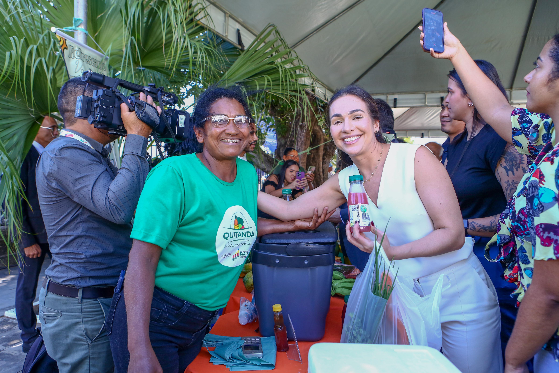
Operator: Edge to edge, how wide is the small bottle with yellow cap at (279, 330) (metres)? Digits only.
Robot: 0.04
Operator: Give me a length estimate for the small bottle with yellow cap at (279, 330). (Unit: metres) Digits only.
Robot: 0.15
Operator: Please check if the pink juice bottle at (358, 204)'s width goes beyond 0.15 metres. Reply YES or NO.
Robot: NO
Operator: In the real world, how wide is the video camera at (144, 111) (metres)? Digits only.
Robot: 0.17
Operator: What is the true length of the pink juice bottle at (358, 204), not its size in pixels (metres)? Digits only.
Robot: 0.17
